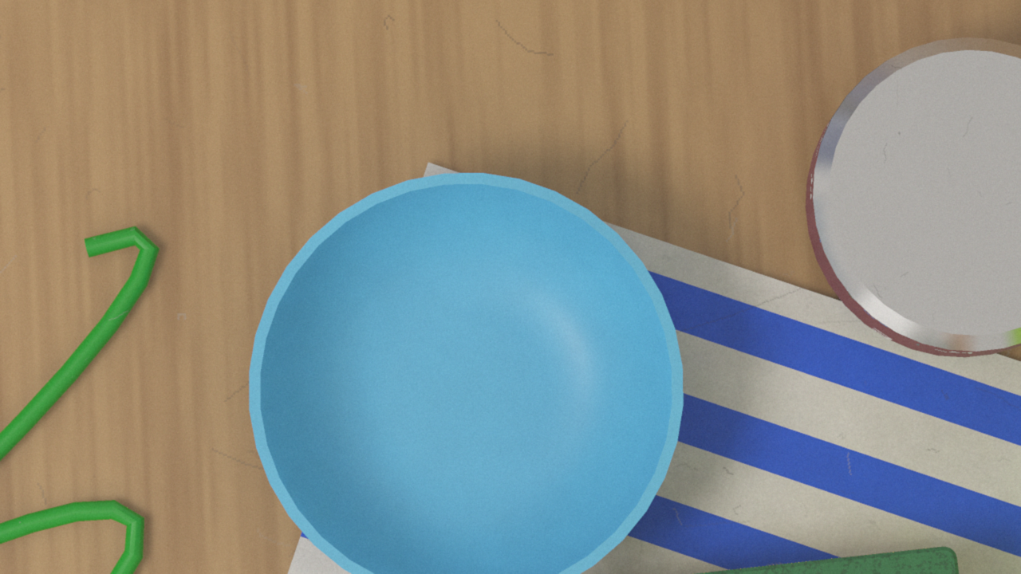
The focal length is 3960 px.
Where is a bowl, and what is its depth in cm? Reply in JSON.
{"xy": [466, 383], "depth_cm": 108.9}
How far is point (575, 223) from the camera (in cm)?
106.8
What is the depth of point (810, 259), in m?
1.098
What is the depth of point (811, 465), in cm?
109.1
